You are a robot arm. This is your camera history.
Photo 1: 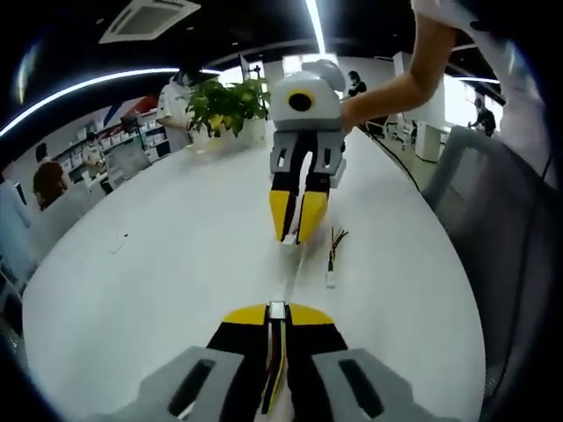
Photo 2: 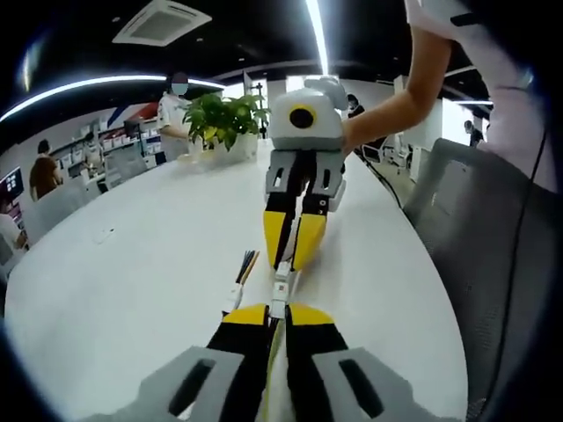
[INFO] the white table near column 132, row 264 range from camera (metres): 0.203
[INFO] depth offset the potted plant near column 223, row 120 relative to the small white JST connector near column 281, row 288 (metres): 0.478
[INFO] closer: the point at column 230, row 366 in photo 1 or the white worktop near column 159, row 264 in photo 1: point at column 230, row 366 in photo 1
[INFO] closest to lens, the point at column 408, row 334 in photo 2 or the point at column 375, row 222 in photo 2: point at column 408, row 334 in photo 2
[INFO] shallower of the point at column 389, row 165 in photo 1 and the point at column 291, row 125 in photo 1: point at column 291, row 125 in photo 1
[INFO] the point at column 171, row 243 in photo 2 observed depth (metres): 0.252
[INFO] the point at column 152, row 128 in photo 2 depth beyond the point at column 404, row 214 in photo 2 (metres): 3.411
